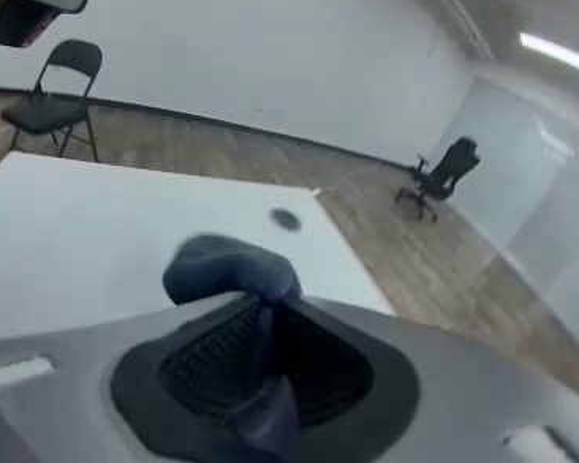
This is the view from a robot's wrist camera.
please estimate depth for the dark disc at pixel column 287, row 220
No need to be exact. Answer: Around 43 cm.
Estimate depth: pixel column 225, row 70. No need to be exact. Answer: Looks like 202 cm.
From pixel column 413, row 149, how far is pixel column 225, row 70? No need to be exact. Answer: 354 cm
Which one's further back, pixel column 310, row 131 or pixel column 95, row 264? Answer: Pixel column 310, row 131 is further.
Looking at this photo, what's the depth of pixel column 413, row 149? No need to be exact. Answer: 397 cm or so.
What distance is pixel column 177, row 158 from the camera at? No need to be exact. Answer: About 169 cm from the camera.
